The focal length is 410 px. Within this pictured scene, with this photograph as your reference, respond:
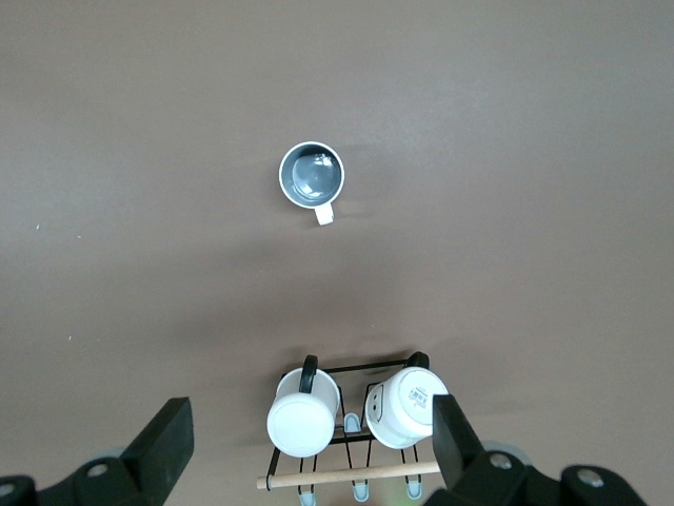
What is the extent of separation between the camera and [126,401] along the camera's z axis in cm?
69.1

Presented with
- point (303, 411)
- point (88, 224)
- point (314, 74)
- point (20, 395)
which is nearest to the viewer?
point (303, 411)

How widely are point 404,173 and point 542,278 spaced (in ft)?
0.888

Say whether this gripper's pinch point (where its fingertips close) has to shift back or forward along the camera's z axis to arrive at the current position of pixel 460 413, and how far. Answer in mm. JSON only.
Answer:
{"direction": "back", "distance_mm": 33}

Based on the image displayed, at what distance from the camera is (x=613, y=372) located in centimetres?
65.6

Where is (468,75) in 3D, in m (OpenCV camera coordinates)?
(0.182, -0.254, 0.573)

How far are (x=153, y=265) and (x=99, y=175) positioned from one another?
0.513 feet

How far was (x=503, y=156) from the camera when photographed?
0.594 meters

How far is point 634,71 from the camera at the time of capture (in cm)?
56.6

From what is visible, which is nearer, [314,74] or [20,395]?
[314,74]

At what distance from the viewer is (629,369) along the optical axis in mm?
654

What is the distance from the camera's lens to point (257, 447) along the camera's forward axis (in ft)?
2.305

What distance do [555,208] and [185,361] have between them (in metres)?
0.632

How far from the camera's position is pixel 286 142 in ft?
1.968

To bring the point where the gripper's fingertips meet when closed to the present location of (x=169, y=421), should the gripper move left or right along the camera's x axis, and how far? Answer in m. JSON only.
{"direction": "left", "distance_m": 0.044}

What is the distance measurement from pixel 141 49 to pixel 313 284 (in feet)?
1.386

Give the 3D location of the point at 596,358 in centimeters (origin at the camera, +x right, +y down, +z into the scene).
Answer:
(41.5, 16.8, 65.2)

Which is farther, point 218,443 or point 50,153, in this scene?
point 218,443

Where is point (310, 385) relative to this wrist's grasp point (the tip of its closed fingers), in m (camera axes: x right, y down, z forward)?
(-0.027, 0.109, 0.363)

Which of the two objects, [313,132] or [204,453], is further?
[204,453]

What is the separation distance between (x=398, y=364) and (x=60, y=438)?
0.606 m

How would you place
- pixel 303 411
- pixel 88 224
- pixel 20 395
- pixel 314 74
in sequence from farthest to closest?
pixel 20 395, pixel 88 224, pixel 314 74, pixel 303 411

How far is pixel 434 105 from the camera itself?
1.914 ft

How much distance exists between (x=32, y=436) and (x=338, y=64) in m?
0.810

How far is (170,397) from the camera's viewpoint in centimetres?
68.8

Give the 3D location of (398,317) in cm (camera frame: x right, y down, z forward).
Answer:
(9.4, 10.0, 64.8)

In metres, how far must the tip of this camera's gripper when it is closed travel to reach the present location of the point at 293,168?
0.471
